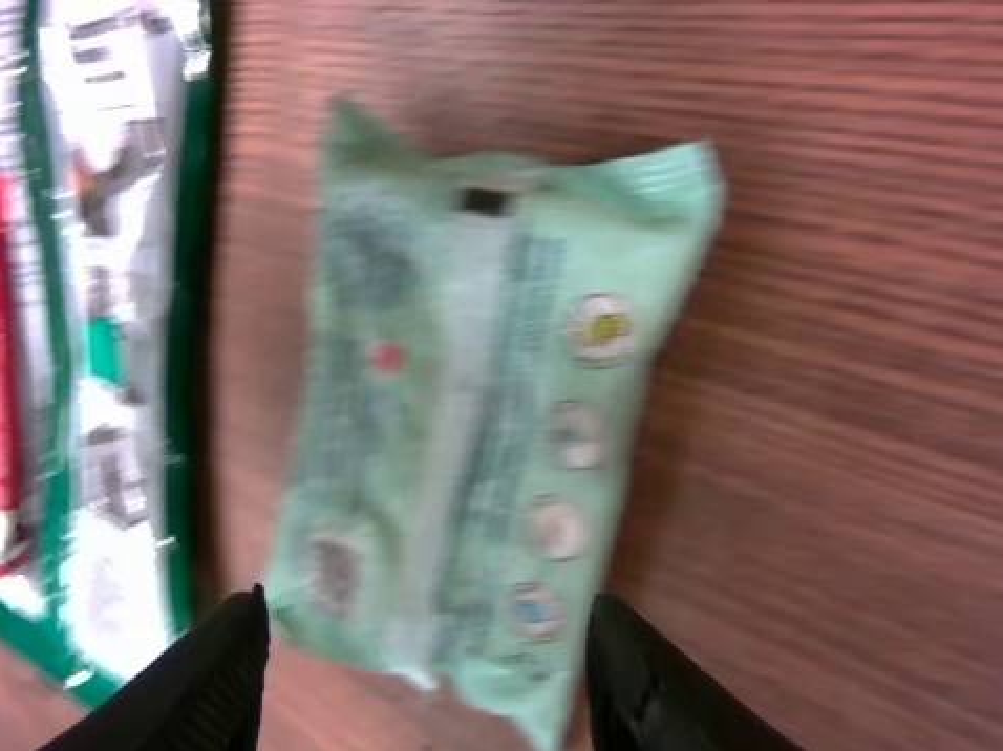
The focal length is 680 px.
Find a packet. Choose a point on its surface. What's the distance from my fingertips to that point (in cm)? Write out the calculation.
Where the fingertips would meet: pixel (424, 625), depth ≈ 9.5 cm
Packet: pixel (508, 263), depth ≈ 12.1 cm
Forward = object depth - fingertip depth = 12.1 - 9.5 = 2.6 cm
Right of the fingertips ≈ 1.5 cm
Down from the fingertips ≈ -5.5 cm
Distance = sqrt(forward^2 + right^2 + down^2) = sqrt(2.6^2 + 1.5^2 + (-5.5)^2) = 6.3 cm
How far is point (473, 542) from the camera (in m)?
0.136
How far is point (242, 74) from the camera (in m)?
0.185
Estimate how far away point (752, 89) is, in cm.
11.7
